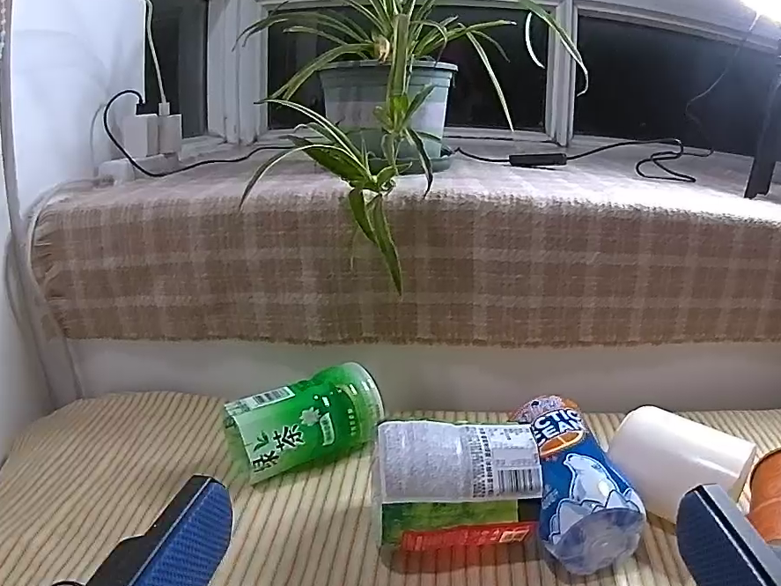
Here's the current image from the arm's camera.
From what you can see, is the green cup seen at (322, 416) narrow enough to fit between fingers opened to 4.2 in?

yes

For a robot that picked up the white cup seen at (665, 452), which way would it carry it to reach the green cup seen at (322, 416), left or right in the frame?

left

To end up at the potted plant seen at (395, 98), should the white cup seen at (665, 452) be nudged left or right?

left

